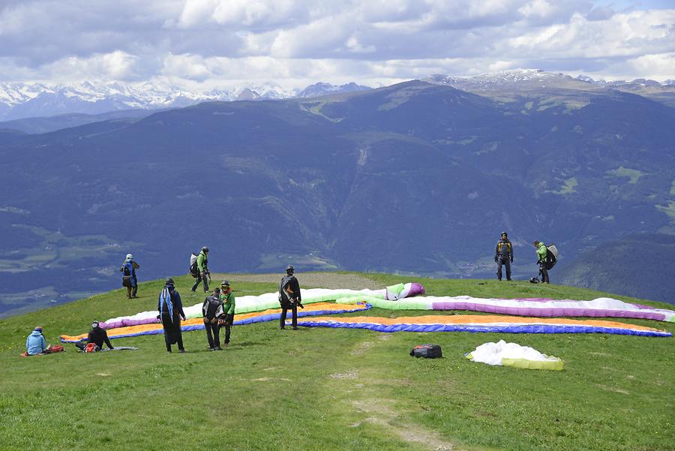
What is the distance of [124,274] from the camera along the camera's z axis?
2403 inches

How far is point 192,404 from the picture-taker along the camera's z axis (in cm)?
2497

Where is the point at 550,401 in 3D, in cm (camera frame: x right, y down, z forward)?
(793, 654, 2834)

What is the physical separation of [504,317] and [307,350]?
14.6 meters

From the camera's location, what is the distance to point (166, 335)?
1476 inches

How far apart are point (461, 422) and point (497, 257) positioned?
38.7 m

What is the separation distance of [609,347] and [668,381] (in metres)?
6.34

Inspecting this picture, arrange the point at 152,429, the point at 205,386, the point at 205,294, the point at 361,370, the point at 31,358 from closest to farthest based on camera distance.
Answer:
the point at 152,429 → the point at 205,386 → the point at 361,370 → the point at 31,358 → the point at 205,294

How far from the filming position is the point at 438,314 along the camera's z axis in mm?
48500

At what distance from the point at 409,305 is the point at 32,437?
32525mm

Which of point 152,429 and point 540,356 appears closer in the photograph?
point 152,429

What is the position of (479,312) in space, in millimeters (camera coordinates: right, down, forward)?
(9142, 5596, 48906)

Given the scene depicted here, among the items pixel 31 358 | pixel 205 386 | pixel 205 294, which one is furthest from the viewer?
pixel 205 294

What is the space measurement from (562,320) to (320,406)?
78.6ft

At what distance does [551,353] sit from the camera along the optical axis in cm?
3722

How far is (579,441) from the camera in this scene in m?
24.1

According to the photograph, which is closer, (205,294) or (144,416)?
(144,416)

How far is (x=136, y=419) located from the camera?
22.5 m

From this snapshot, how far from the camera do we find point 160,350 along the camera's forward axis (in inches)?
1550

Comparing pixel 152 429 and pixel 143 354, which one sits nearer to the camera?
pixel 152 429

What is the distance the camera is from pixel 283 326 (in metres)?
44.2

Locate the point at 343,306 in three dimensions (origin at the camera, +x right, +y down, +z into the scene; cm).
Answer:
(42, 533, 5006)

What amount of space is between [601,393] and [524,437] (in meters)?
7.78
